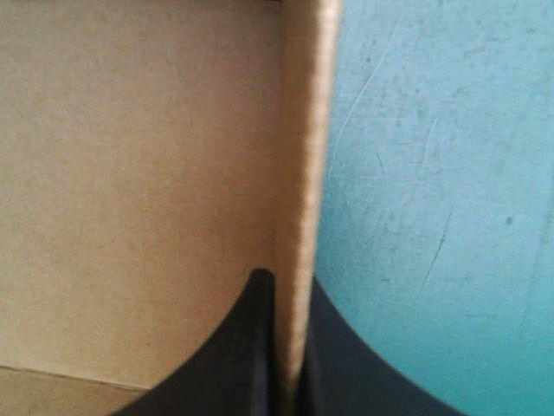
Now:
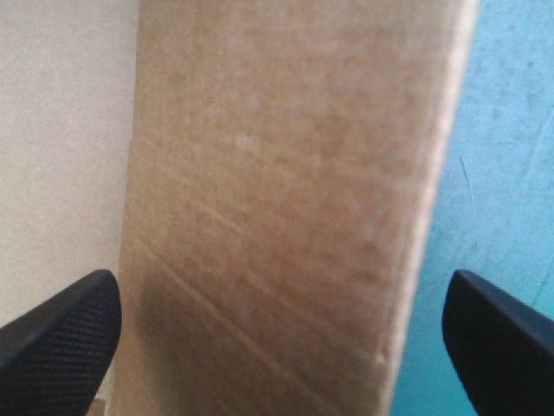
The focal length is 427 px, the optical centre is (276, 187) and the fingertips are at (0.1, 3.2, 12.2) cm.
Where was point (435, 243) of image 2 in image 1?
[365, 215]
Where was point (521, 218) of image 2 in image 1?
[421, 195]
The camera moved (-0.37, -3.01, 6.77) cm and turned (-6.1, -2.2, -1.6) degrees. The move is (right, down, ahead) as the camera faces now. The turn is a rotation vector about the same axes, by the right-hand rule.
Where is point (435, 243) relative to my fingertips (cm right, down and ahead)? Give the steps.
Same point in image 1: (365, 215)
Lens distortion: small
Corrected for the turn = (365, 215) rotated by (6.1, 2.2, 1.6) degrees = (382, 172)
Shift in y = 172 - 243 = -71 px
Pixels from centre = 172 - 187 = -15 px
Depth = (focal length * move down - pixels from centre * move ahead) / shift = (427 * (-3.01) - (-15) * 6.77) / (-71) = (-1285.27 - (-101.55)) / (-71) = -1183.72 / (-71) = 16.7 cm
Right of the camera = (x - centre x) * depth / focal length = (435 - 276) * 16.7 / 427 = 6.2 cm
Down from the camera = (y - centre y) * depth / focal length = (243 - 187) * 16.7 / 427 = 2.2 cm
Offset = (right, down, depth) - fingertips = (6.2, 2.2, 16.7) - (0.1, 3.2, 12.2) = (6.1, -1.0, 4.5) cm
Between the fingers? no
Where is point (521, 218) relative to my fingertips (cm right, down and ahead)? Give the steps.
Same point in image 1: (421, 195)
Lens distortion: small
Corrected for the turn = (421, 195) rotated by (6.1, 2.2, 1.6) degrees = (440, 154)
Shift in x = 440 - 521 = -81 px
Pixels from centre = 440 - 276 = 164 px
Depth = (focal length * move right - pixels from centre * move ahead) / shift = (427 * (-0.37) - 164 * 6.77) / (-81) = (-157.99 - 1110.28) / (-81) = -1268.27 / (-81) = 15.7 cm
Right of the camera = (x - centre x) * depth / focal length = (521 - 276) * 15.7 / 427 = 9.0 cm
Down from the camera = (y - centre y) * depth / focal length = (218 - 187) * 15.7 / 427 = 1.1 cm
Offset = (right, down, depth) - fingertips = (9.0, 1.1, 15.7) - (0.1, 3.2, 12.2) = (8.9, -2.1, 3.5) cm
Between the fingers? no
